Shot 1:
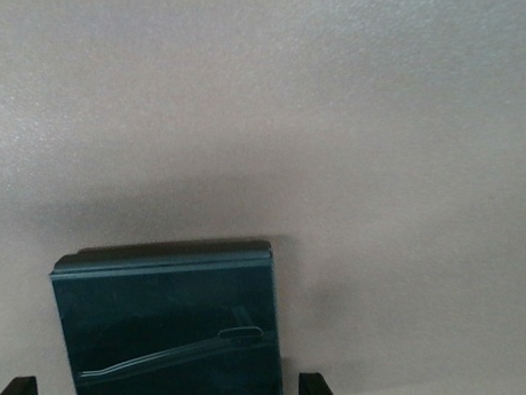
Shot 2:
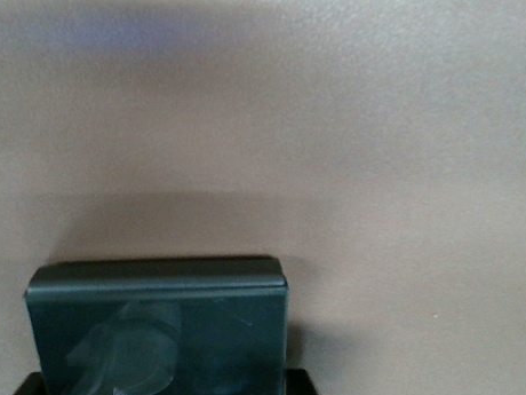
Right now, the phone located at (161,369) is 1.6 inches from the gripper tips.
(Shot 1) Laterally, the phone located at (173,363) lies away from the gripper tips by 0.1 inches to the right.
